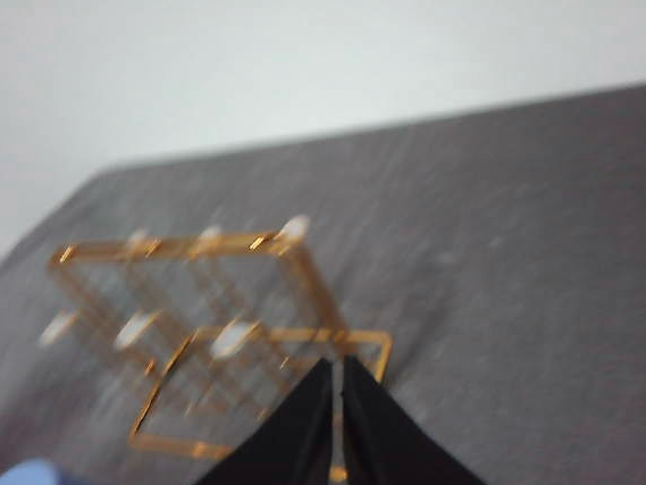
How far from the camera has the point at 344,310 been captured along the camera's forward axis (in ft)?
1.633

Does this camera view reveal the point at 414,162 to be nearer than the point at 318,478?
No

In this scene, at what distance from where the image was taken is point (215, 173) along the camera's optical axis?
2.841 feet

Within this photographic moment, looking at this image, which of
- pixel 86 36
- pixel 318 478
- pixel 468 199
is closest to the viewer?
pixel 318 478

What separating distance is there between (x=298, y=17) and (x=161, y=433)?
0.553 meters

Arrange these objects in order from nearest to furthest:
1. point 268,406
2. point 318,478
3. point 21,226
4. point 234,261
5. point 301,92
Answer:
point 318,478
point 268,406
point 234,261
point 301,92
point 21,226

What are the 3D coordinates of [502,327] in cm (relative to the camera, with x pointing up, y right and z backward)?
(-7.0, 14.7, -41.5)

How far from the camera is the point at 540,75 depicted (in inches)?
25.50

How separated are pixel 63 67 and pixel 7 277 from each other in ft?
1.252

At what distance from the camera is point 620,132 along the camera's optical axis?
21.73 inches

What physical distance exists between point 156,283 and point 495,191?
429 mm

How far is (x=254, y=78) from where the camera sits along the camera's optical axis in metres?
0.805

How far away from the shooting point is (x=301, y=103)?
0.806m

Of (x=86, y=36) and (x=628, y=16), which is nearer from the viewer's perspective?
(x=628, y=16)

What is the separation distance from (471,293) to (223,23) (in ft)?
1.810

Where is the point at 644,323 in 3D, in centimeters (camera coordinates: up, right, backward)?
(-6.0, 23.7, -37.3)

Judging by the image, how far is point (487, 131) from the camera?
2.139ft

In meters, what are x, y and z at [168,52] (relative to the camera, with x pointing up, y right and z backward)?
(0.302, -0.245, -0.830)

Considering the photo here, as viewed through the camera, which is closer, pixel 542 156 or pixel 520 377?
pixel 520 377

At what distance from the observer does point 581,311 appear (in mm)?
399

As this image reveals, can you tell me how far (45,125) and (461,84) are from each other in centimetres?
82.7

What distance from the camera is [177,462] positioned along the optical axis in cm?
43.2

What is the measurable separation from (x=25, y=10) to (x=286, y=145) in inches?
19.38
